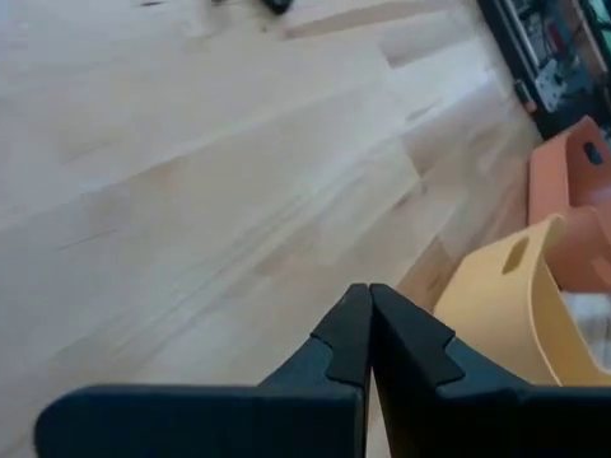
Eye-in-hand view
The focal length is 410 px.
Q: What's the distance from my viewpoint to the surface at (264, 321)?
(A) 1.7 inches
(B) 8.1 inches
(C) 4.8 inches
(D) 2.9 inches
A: B
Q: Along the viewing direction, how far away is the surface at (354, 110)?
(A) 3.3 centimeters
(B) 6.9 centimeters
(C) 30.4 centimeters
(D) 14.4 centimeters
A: C
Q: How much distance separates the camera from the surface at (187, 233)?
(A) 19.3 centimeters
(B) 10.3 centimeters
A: A
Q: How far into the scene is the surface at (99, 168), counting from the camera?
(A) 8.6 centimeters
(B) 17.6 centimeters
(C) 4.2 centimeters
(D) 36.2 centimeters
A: B
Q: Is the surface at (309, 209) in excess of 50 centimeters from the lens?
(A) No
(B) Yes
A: A
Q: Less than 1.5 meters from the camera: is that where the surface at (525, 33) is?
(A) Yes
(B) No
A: A
